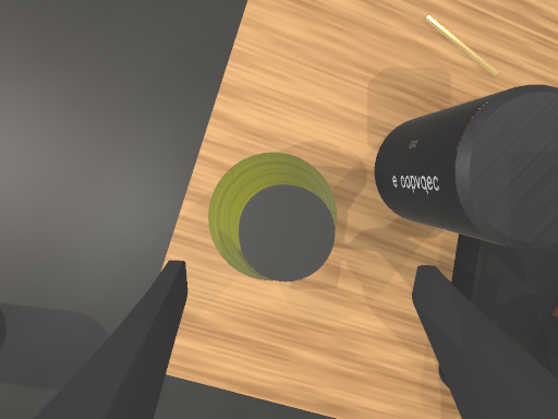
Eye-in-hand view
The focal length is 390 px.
Input: How much larger is the depth of the can at (x=478, y=168) than that of the bottle at (x=274, y=218) in inches? Number only.
Output: 1.9
Input: Determine whether pixel (x=29, y=51) or pixel (x=388, y=372) is closer to the camera.
Output: pixel (x=29, y=51)
Input: Which one's nearer, pixel (x=88, y=134) or pixel (x=529, y=260)?
Output: pixel (x=88, y=134)
Input: depth check: pixel (x=64, y=177) vs pixel (x=526, y=320), which is farther
Output: pixel (x=526, y=320)
Input: Range to pixel (x=86, y=244) in inches? Number only.
Output: 10.2
Input: Not the pixel distance, the real one: how far is the can at (x=478, y=168) from the bottle at (x=274, y=218) in inches? Number only.
Output: 4.1
